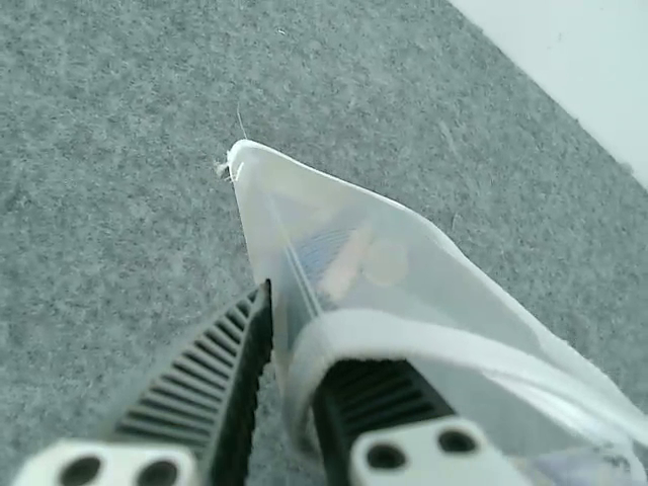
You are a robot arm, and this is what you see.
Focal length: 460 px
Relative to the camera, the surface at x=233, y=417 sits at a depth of 3.6 inches.
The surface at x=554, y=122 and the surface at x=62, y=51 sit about 15.2 inches from each other.
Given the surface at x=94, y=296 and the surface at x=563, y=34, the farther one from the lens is the surface at x=563, y=34.
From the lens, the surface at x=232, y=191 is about 11.0 inches away.
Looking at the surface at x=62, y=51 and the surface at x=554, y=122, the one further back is the surface at x=554, y=122.
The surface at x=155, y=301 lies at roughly 9.8 inches from the camera.
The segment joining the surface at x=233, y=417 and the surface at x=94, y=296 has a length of 7.0 inches.
